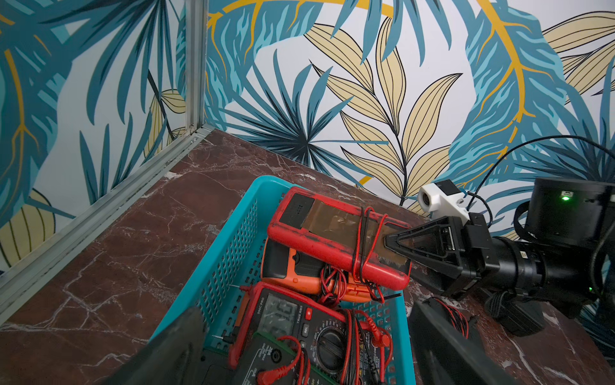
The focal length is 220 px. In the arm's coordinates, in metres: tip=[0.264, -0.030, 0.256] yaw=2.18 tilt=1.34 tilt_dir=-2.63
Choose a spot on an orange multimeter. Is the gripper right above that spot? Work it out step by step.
Orange multimeter: pixel (289, 269)
Going straight down, the gripper lands at: (248, 374)
Gap right in the picture ≈ 0.044 m
Gap up in the picture ≈ 0.121 m
Picture right, in the arm's axes = (cos(yaw), sin(yaw)) = (cos(2.18), sin(2.18)) = (-0.572, 0.820)
Picture up, in the arm's axes = (-sin(yaw), cos(yaw)) = (-0.820, -0.572)
Move = gap right × picture right + gap up × picture up = 0.044 × (-0.572, 0.820) + 0.121 × (-0.820, -0.572) = (-0.124, -0.033) m
Target = tip + move = (0.264, -0.030) + (-0.124, -0.033) = (0.140, -0.063) m
Distance to move = √((-0.124)² + (-0.033)²) = 0.128 m
Lined up (within 0.02 m)? 0.128 ≥ 0.02, so no
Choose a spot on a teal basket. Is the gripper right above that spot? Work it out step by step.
Teal basket: pixel (229, 265)
Going straight down, the gripper lands at: (248, 374)
Gap right in the picture ≈ -0.035 m
Gap up in the picture ≈ 0.124 m
Picture right, in the arm's axes = (cos(yaw), sin(yaw)) = (cos(2.18), sin(2.18)) = (-0.572, 0.820)
Picture up, in the arm's axes = (-sin(yaw), cos(yaw)) = (-0.820, -0.572)
Move = gap right × picture right + gap up × picture up = -0.035 × (-0.572, 0.820) + 0.124 × (-0.820, -0.572) = (-0.082, -0.100) m
Target = tip + move = (0.264, -0.030) + (-0.082, -0.100) = (0.182, -0.130) m
Distance to move = √((-0.082)² + (-0.100)²) = 0.129 m
Lined up (within 0.02 m)? 0.129 ≥ 0.02, so no
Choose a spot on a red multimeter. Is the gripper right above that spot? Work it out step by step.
Red multimeter: pixel (315, 222)
Going straight down, the gripper lands at: (248, 374)
Gap right in the picture ≈ 0.059 m
Gap up in the picture ≈ 0.162 m
Picture right, in the arm's axes = (cos(yaw), sin(yaw)) = (cos(2.18), sin(2.18)) = (-0.572, 0.820)
Picture up, in the arm's axes = (-sin(yaw), cos(yaw)) = (-0.820, -0.572)
Move = gap right × picture right + gap up × picture up = 0.059 × (-0.572, 0.820) + 0.162 × (-0.820, -0.572) = (-0.167, -0.044) m
Target = tip + move = (0.264, -0.030) + (-0.167, -0.044) = (0.097, -0.074) m
Distance to move = √((-0.167)² + (-0.044)²) = 0.173 m
Lined up (within 0.02 m)? 0.173 ≥ 0.02, so no
